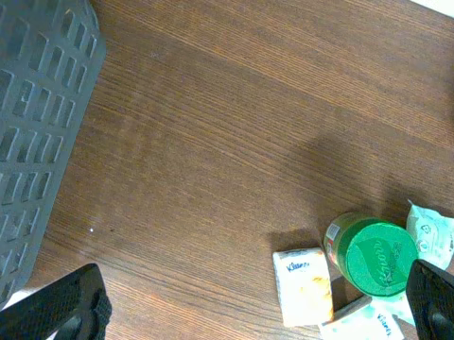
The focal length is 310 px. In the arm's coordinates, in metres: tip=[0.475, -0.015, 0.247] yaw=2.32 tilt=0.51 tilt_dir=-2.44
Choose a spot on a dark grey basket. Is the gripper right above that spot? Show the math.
Dark grey basket: at (31, 45)
Going straight down, the gripper lands at: (251, 213)
Gap right in the picture: about -0.165 m
Gap up in the picture: about 0.133 m
Picture right, in the arm's axes = (cos(yaw), sin(yaw)) = (cos(2.32), sin(2.32)) = (-0.681, 0.732)
Picture up, in the arm's axes = (-sin(yaw), cos(yaw)) = (-0.732, -0.681)
Move = gap right * picture right + gap up * picture up = -0.165 * (-0.681, 0.732) + 0.133 * (-0.732, -0.681) = (0.015, -0.211) m
Goal = tip + move = (0.475, -0.015) + (0.015, -0.211) = (0.490, -0.226) m
Distance to move = sqrt(0.015^2 + (-0.211)^2) = 0.212 m
Lined up (within 0.02 m)? 0.212 >= 0.02, so no
